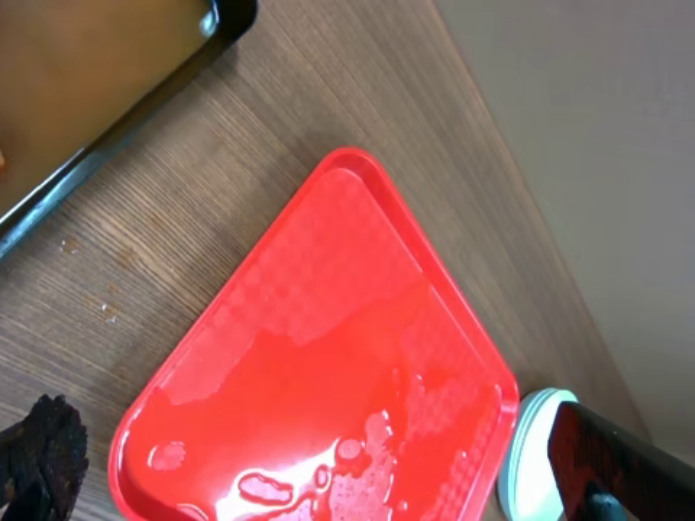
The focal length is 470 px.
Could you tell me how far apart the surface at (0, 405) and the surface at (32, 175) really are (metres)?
0.12 metres
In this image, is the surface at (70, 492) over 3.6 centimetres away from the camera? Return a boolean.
true
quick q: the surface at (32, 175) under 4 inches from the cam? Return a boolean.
false
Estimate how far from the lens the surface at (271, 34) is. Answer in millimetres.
328 millimetres
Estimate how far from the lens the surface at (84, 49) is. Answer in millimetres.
240 millimetres
